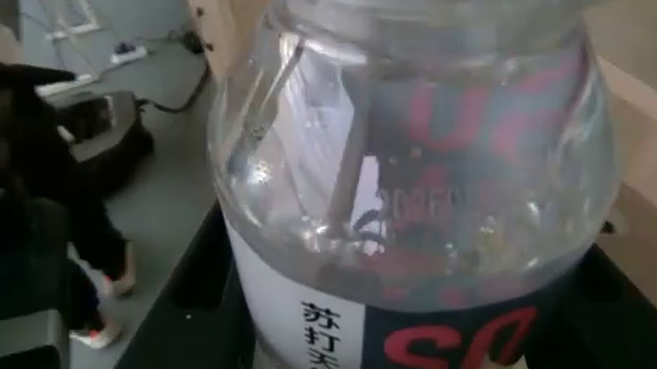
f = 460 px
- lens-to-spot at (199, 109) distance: 6.3 feet
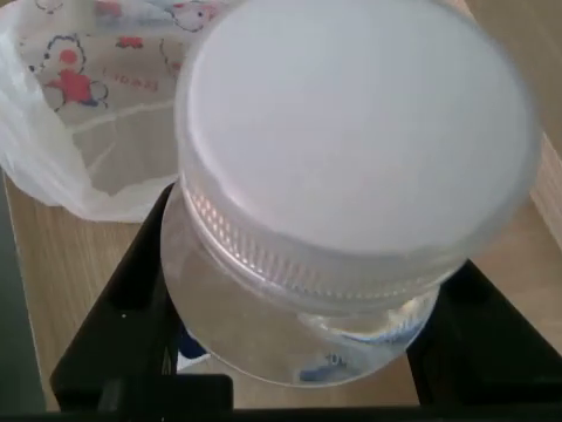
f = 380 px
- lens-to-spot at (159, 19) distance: 1.4 feet
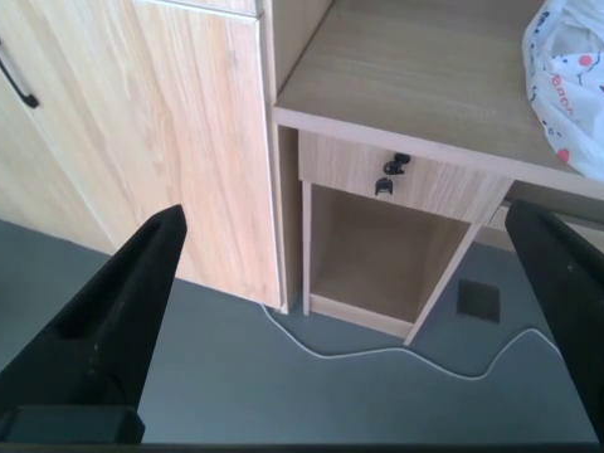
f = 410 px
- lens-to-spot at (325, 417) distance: 3.1 feet
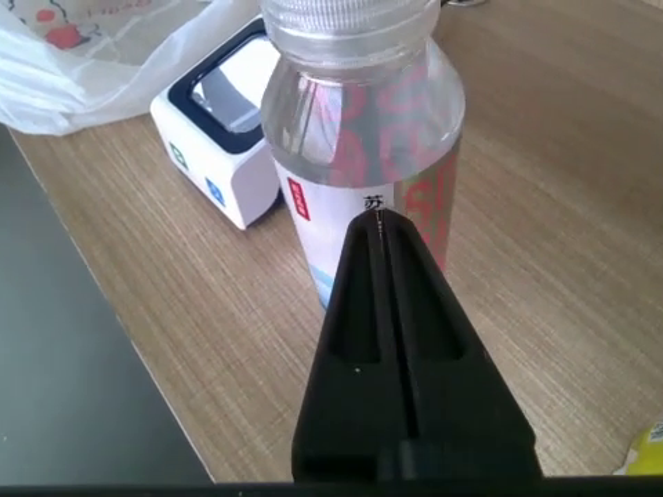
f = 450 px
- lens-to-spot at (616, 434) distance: 0.7 feet
